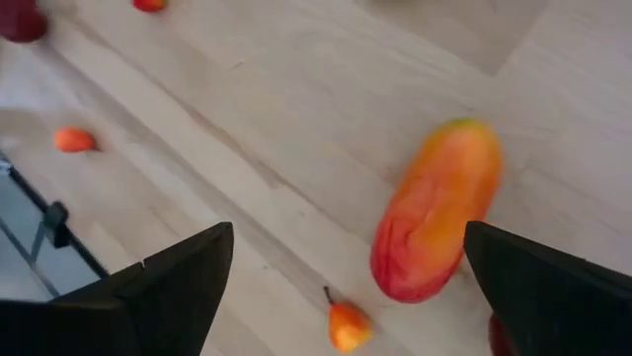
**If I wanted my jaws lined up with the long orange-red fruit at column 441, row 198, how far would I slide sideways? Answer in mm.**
right: 54 mm

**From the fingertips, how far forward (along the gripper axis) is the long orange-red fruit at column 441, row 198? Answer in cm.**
5.7 cm

